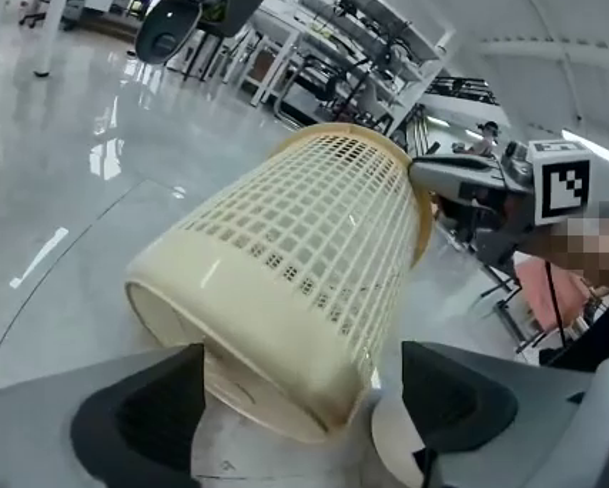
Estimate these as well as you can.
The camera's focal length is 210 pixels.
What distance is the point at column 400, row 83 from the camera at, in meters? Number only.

2.6

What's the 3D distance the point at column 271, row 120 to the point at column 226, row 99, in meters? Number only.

0.4

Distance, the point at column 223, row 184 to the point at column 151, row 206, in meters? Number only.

0.2

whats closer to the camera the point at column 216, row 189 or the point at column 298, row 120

point at column 216, row 189

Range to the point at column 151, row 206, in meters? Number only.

0.3

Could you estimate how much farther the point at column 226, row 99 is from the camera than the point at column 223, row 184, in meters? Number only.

0.9

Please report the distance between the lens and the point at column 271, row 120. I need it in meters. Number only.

1.6

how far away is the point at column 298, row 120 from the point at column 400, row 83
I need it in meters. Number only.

1.7

